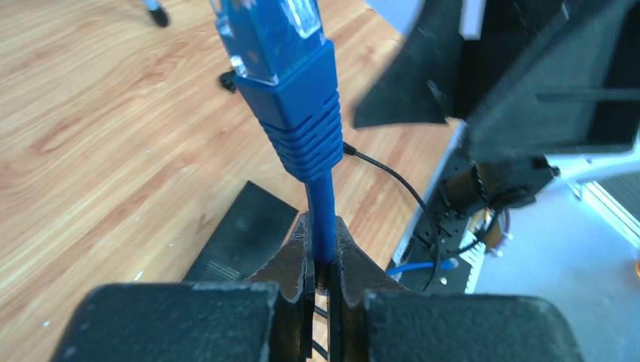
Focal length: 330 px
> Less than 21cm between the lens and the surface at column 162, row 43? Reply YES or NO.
NO.
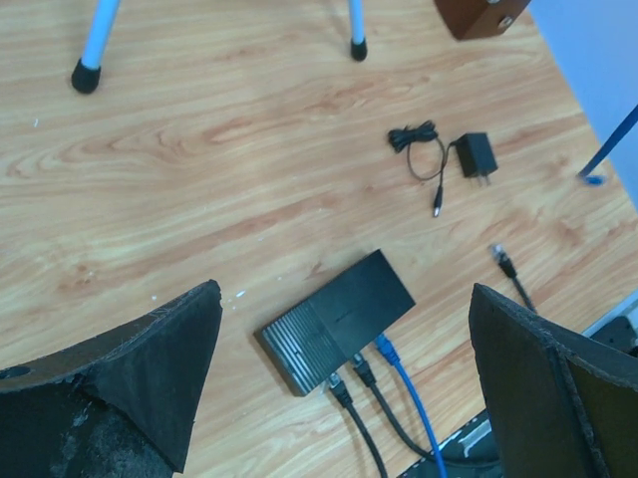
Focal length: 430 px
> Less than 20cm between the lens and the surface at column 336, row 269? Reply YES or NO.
NO.
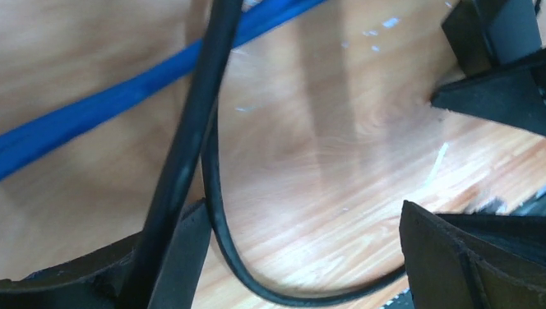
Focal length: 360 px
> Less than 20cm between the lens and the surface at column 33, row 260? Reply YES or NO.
YES.
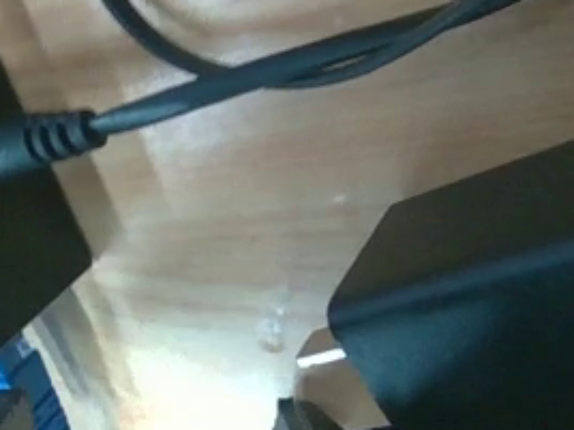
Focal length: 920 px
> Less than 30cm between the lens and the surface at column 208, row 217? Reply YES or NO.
YES.
